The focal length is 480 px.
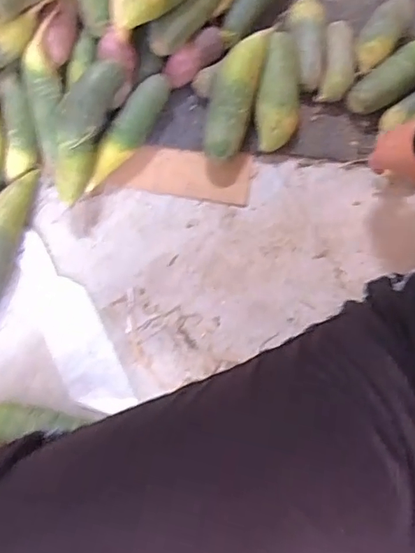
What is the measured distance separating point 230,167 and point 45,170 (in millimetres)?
294

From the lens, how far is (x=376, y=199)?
2.386 feet

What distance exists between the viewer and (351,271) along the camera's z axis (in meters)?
0.696

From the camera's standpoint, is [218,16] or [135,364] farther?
[218,16]

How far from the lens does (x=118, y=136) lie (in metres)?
0.685

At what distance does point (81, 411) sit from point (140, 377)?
9.1 cm

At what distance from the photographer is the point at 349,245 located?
2.314 ft

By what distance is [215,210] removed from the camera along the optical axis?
72.1 centimetres

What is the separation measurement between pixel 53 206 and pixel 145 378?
11.85 inches

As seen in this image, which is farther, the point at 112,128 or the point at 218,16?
the point at 218,16

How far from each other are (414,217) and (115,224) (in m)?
0.450

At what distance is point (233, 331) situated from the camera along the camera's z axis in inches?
27.02

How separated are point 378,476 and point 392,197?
52.9 centimetres

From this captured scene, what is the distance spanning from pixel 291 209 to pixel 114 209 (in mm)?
270

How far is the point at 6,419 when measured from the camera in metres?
0.624

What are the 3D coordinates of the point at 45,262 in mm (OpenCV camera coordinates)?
(-243, -21, 708)

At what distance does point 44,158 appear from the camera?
0.719m

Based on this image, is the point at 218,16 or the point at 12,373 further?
the point at 218,16

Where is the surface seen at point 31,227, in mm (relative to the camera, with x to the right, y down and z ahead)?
(-273, -76, 723)

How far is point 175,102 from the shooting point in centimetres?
74.5

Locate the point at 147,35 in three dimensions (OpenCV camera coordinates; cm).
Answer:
(-8.9, -36.2, 68.2)
